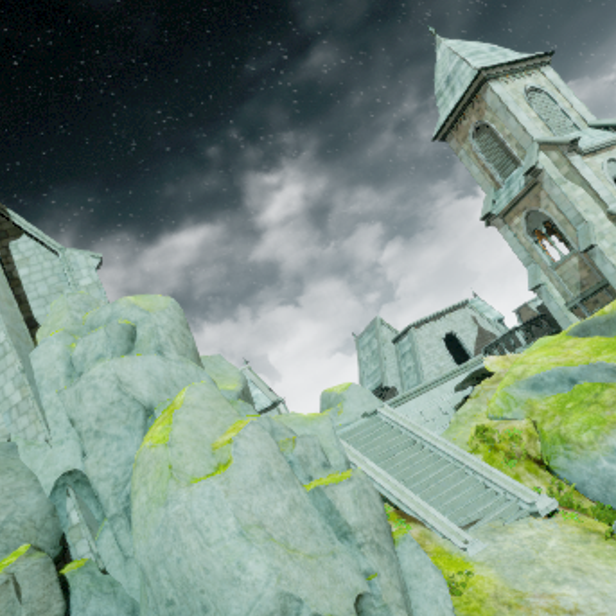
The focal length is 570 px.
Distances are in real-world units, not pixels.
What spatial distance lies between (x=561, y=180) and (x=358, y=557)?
24066 mm

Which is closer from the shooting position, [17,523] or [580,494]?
[17,523]

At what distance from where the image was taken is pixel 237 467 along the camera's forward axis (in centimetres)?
1120

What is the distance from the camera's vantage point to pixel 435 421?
916 inches

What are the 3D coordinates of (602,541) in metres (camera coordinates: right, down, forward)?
(7.37, 5.81, 15.70)

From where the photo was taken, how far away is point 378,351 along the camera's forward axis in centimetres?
5051

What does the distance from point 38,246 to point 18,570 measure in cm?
1277

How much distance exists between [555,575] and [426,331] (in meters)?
34.3

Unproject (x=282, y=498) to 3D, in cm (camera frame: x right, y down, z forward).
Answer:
(-53, 363, 1147)

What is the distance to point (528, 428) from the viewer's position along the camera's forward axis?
2073 centimetres

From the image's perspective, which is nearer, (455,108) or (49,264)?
(49,264)

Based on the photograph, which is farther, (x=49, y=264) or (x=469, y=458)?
(x=49, y=264)

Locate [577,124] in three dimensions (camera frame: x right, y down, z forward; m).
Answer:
(14.54, -10.08, 31.63)

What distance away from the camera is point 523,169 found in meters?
30.1

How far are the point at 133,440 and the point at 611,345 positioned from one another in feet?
57.8

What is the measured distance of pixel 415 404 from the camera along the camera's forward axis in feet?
77.9

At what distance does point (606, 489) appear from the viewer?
59.5 feet

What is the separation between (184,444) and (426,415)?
539 inches

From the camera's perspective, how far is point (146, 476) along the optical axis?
11390mm

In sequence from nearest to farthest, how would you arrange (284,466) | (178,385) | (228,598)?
(228,598) → (284,466) → (178,385)

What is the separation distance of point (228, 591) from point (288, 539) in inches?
55.7

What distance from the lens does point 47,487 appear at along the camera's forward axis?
46.3ft

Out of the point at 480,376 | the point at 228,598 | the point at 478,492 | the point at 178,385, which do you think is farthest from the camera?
the point at 480,376
